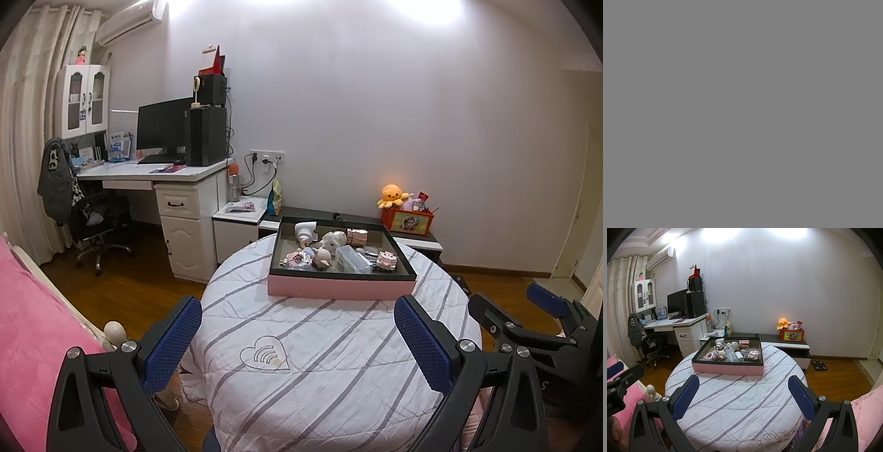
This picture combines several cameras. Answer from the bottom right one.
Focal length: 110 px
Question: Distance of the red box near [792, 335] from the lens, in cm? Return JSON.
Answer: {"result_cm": 130.4}

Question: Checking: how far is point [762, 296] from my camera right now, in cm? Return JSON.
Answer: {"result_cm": 135.6}

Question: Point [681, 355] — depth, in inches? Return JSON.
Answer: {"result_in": 72.2}

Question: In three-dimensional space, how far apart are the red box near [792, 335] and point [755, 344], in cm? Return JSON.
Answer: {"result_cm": 95.2}

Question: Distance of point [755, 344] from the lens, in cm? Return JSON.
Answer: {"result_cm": 57.2}

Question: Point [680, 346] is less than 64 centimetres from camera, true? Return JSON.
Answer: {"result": false}

